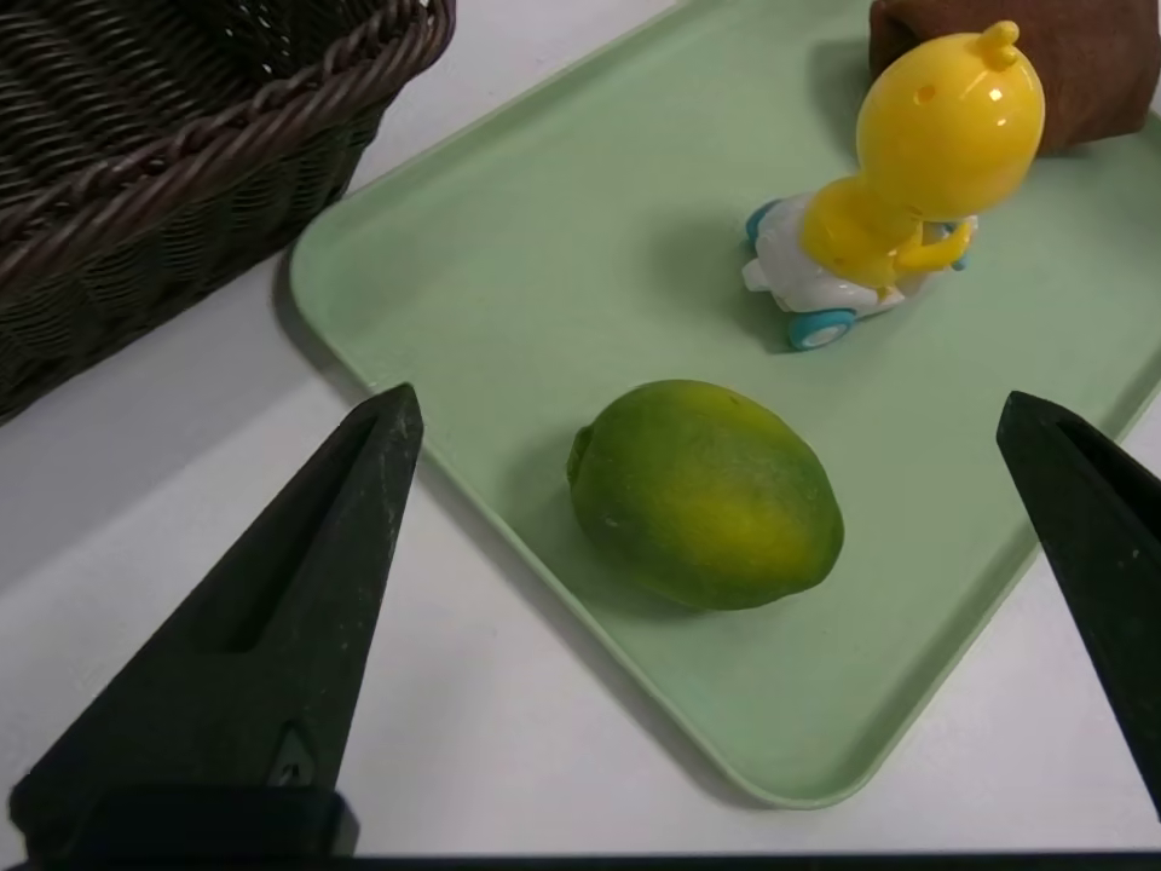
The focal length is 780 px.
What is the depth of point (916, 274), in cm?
28.9
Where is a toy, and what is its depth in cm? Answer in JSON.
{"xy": [850, 240], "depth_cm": 27.1}
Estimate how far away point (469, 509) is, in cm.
26.4
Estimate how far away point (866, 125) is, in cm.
24.0
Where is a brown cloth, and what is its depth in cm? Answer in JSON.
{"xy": [1087, 44], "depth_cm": 32.1}
